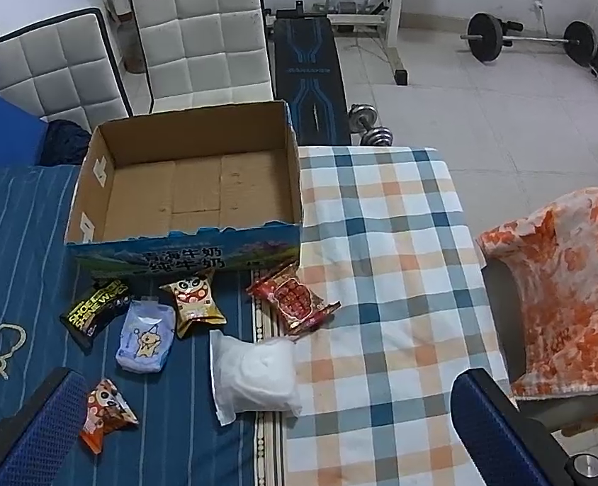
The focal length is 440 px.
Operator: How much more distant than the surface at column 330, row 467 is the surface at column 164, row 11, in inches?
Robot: around 25.7 inches
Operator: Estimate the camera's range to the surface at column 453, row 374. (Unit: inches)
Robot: around 22.8 inches
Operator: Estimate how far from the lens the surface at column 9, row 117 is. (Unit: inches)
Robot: around 40.1 inches
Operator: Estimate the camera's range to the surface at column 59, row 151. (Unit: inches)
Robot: around 45.1 inches
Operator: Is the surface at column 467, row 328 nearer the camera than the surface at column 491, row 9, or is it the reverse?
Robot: the surface at column 467, row 328
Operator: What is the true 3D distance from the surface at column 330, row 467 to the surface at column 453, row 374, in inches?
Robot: around 8.5 inches
